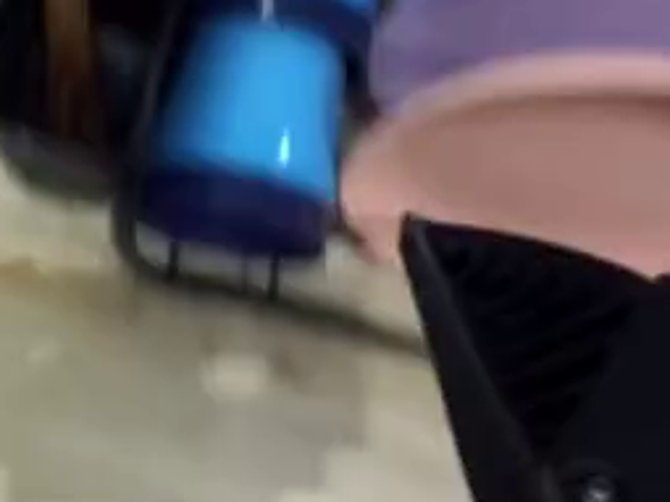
From this vantage point, how far off is the black caddy seen at 24,90?
Answer:
approx. 0.34 m
Find the distance between pixel 295,38 and the camera.
Answer:
approx. 0.36 m
How far does pixel 237,195 sit from the black caddy seen at 24,90?
Answer:
approx. 0.09 m
how far apart pixel 295,38 and pixel 222,24
Answer:
approx. 0.03 m
Please determine how far apart pixel 130,285 and pixel 111,32 are.
Answer:
approx. 0.11 m
which of pixel 237,195 and pixel 111,32 does the camera see from farther away
Answer:
pixel 111,32
What depth does the camera see pixel 74,109 at?
Answer:
approx. 0.35 m
